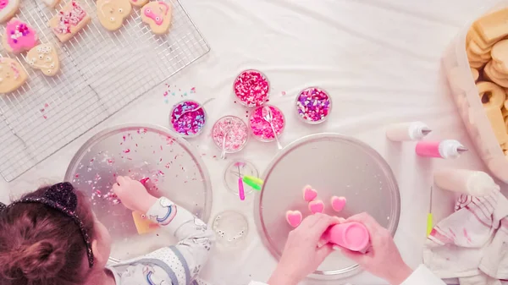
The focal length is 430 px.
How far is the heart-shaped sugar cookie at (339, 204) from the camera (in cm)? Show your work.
Endpoints: (338, 196), (338, 212)
Physical size ~ 4.3 cm
Size in the image = 212 - 196 = 16 px
Distance = focal length * physical size / size in the image = 430 * 4.3 / 16 = 115.6 cm
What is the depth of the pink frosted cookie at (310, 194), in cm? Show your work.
Endpoints: (308, 185), (308, 202)
Physical size ~ 4.5 cm
Size in the image = 202 - 185 = 17 px
Distance = focal length * physical size / size in the image = 430 * 4.5 / 17 = 113.8 cm
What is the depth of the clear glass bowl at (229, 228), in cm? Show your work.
Endpoints: (229, 210), (229, 247)
Physical size ~ 10.2 cm
Size in the image = 247 - 210 = 37 px
Distance = focal length * physical size / size in the image = 430 * 10.2 / 37 = 118.5 cm
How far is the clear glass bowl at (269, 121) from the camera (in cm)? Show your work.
Endpoints: (266, 105), (266, 142)
Physical size ~ 10.1 cm
Size in the image = 142 - 105 = 37 px
Distance = focal length * physical size / size in the image = 430 * 10.1 / 37 = 117.4 cm
